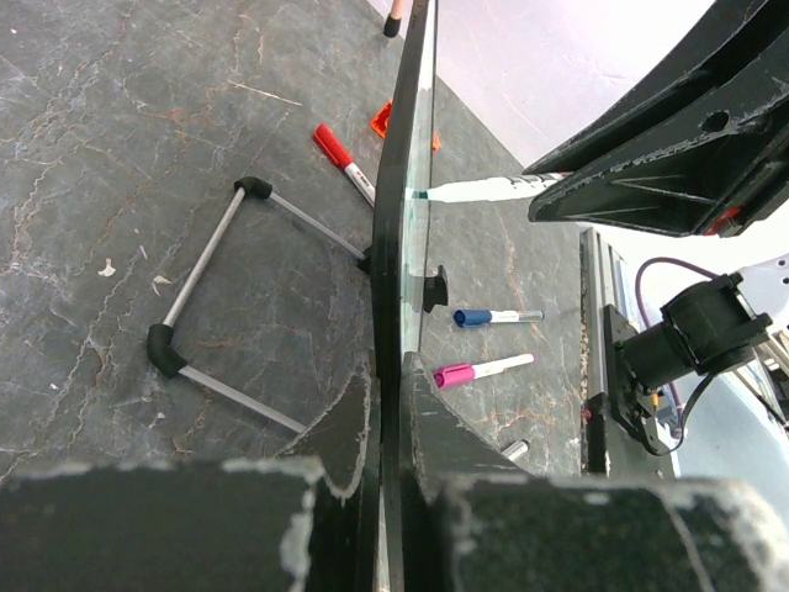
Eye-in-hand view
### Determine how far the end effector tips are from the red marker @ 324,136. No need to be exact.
My estimate: 32cm.

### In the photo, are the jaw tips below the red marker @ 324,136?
Yes.

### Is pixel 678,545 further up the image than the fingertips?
No.

